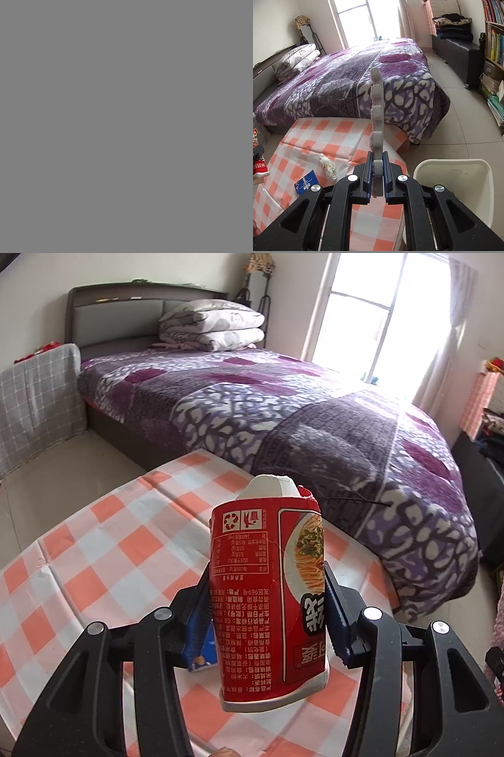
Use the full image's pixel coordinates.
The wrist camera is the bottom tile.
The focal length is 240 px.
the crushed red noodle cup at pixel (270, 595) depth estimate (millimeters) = 81
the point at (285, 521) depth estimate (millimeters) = 90
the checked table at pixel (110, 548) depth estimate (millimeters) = 320
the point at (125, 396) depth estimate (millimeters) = 698
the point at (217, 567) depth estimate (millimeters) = 90
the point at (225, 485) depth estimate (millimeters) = 464
